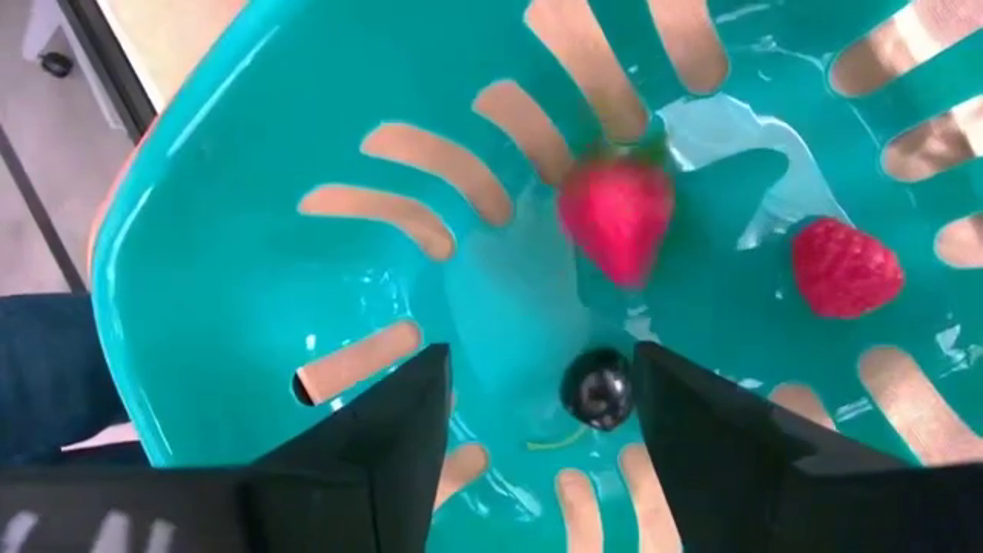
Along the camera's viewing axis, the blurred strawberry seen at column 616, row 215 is 15 centimeters out.
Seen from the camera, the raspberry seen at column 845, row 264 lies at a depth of 13 centimeters.
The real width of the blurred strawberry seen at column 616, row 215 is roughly 3 centimeters.
